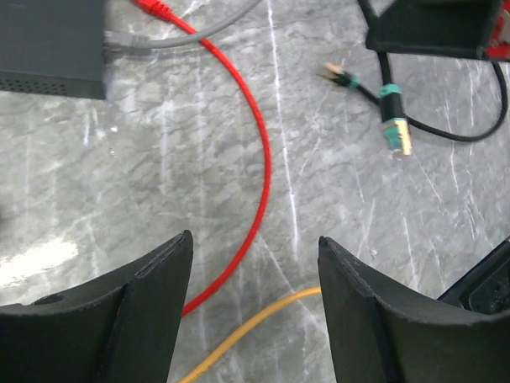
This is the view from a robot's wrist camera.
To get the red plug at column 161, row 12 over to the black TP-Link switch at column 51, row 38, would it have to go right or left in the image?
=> Left
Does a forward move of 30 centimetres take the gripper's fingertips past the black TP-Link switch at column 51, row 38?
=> Yes
